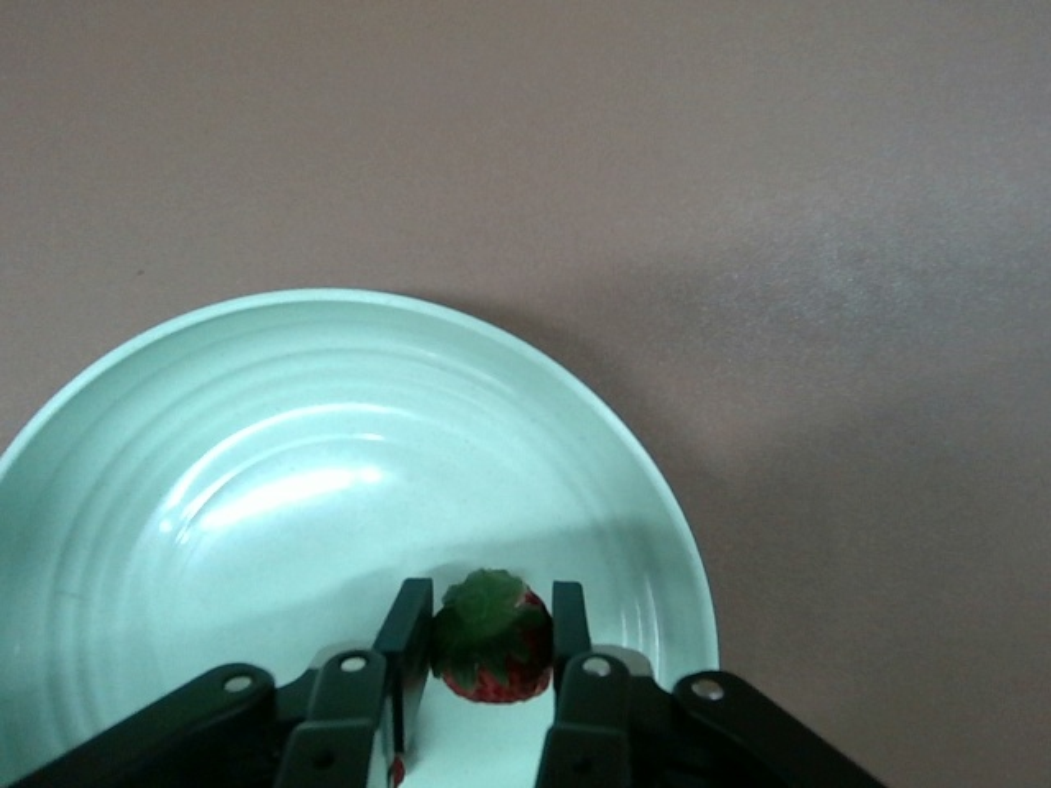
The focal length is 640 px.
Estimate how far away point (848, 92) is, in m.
0.18
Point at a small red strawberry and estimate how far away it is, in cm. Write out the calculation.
Pixel: (490, 641)
Opposite edges: (491, 570), (491, 701)
Size in the image = 701 - 570 = 131 px
Actual size: about 3.1 cm
Distance from the camera = focal length * actual size / size in the image = 640 * 3.1 / 131 = 15.1 cm
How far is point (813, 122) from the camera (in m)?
0.18
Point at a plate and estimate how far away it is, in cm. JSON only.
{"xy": [227, 496], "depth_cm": 18.0}
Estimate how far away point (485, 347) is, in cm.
16.1
